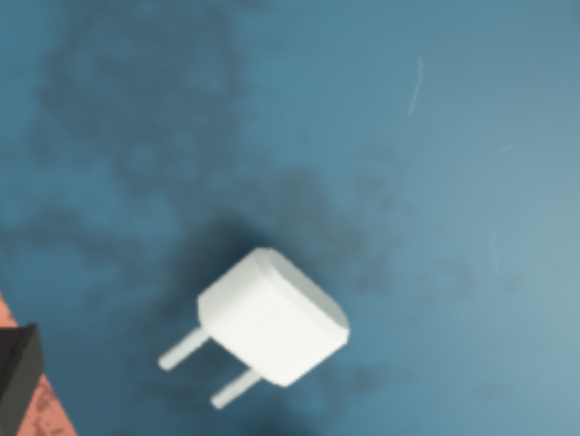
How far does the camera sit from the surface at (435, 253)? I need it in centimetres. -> 18.1cm.
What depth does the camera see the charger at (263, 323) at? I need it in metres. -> About 0.170m from the camera.
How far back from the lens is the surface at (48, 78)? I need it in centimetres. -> Maybe 15.3cm.
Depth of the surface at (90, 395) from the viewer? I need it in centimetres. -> Looks like 19.9cm.
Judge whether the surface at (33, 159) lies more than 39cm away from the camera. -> no
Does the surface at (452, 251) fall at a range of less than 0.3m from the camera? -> yes
